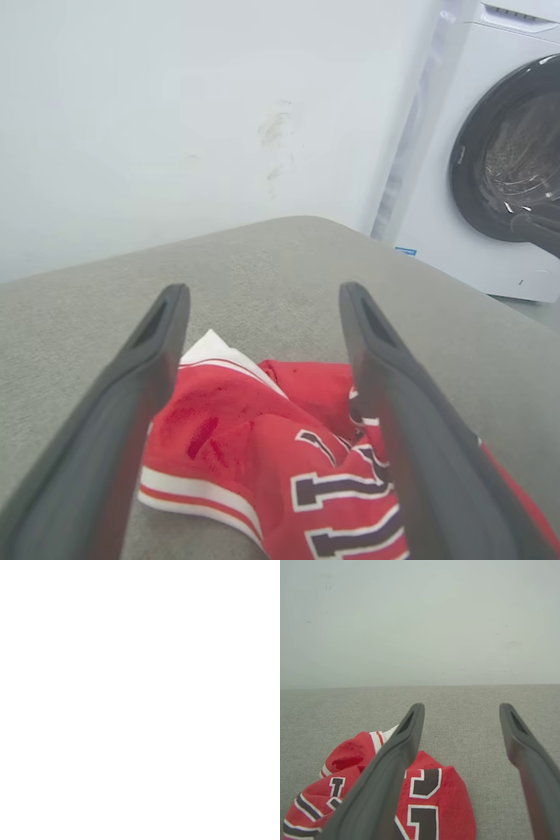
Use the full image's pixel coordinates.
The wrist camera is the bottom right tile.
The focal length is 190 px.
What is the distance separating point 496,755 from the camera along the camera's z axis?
0.876ft

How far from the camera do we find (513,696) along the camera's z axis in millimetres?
398

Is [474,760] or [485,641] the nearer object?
[474,760]

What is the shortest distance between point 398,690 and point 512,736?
1.440 feet

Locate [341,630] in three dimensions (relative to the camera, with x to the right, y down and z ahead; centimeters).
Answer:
(-24.2, -22.2, 65.4)

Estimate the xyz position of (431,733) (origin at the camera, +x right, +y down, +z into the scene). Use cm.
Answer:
(1.9, 5.8, 33.1)

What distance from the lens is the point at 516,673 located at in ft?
1.923

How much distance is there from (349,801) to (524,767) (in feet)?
0.205

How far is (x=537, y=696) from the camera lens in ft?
1.255

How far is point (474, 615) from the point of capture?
53.3 centimetres

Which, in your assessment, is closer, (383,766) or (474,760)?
(383,766)

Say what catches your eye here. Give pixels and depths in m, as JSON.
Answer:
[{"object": "garment", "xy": [430, 794], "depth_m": 0.173}]

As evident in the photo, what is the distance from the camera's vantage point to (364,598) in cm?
58.6

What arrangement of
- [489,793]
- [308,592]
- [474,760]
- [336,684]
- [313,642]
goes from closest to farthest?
[489,793], [474,760], [308,592], [313,642], [336,684]

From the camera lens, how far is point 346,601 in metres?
0.604

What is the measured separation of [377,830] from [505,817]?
20.4 cm

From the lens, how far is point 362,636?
0.647m

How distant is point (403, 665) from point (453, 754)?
44.4 cm
